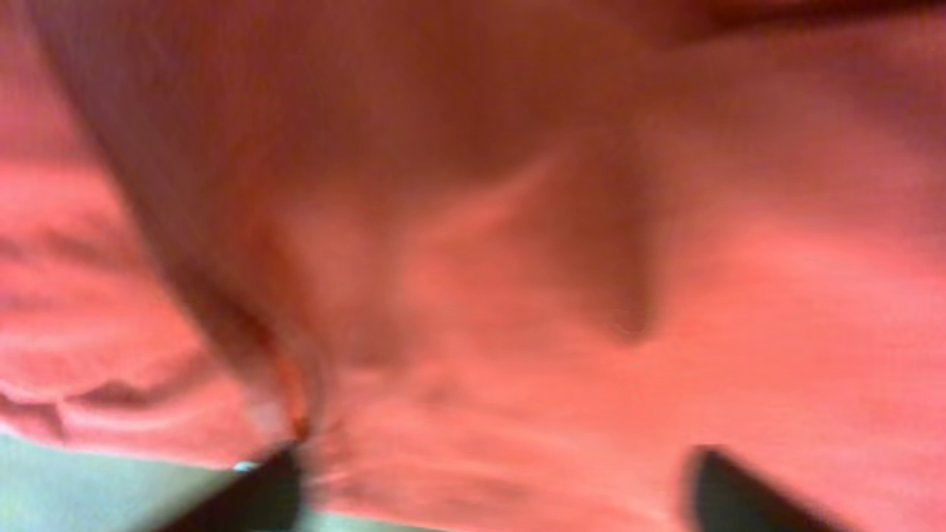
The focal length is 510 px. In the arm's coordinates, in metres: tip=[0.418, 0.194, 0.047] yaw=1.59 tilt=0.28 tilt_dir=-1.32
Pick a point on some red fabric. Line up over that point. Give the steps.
Red fabric: pixel (629, 228)
Where the gripper would land: (550, 319)
Error right in the picture: about 0.018 m
Error up in the picture: about 0.029 m
Picture right, in the arm's axes = (cos(yaw), sin(yaw)) = (cos(1.59), sin(1.59)) = (-0.019, 1.000)
Picture up, in the arm's axes = (-sin(yaw), cos(yaw)) = (-1.000, -0.019)
Move = error right * picture right + error up * picture up = 0.018 * (-0.019, 1.000) + 0.029 * (-1.000, -0.019) = (-0.029, 0.017) m
Goal = tip + move = (0.418, 0.194) + (-0.029, 0.017) = (0.389, 0.211) m
Distance to move = sqrt((-0.029)^2 + 0.017^2) = 0.034 m
Already lined up (within 0.02 m)? 0.034 >= 0.02, so no
